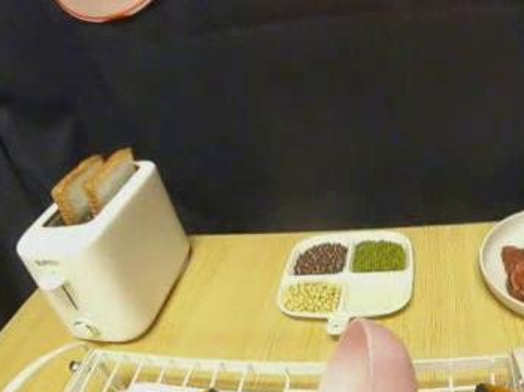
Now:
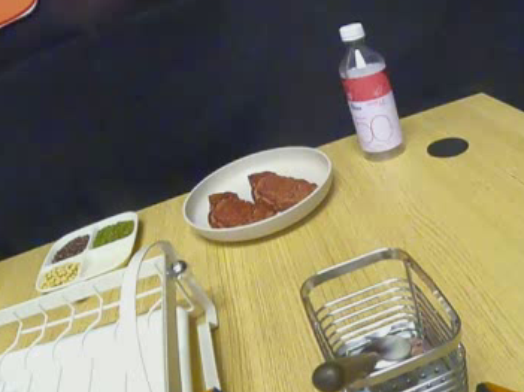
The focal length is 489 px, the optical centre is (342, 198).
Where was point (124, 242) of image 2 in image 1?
[398, 277]
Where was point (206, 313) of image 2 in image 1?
out of view
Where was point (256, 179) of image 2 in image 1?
out of view
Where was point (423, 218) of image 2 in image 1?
out of view
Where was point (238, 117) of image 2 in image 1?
out of view
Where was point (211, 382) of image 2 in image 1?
out of view
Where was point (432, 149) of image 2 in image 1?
out of view
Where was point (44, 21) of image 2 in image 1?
out of view
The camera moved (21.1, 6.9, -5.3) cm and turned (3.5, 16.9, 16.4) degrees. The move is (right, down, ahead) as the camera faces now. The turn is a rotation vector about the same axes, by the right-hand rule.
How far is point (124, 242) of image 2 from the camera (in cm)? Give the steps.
In image 1: (398, 277)
Lens distortion: too large to triangulate
Depth: about 58.0 cm
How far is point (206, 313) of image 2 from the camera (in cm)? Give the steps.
In image 1: out of view, so can't triangulate
Depth: about 41.5 cm
